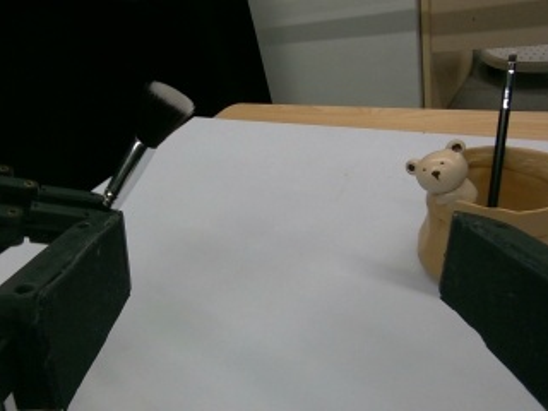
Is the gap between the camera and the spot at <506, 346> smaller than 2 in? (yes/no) No.
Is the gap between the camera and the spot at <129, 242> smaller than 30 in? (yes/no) Yes.
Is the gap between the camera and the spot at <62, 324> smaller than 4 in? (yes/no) Yes.
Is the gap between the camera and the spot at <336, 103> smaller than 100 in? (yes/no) Yes.
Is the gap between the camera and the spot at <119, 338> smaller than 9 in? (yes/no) No.
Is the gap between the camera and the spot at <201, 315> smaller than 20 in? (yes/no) Yes.
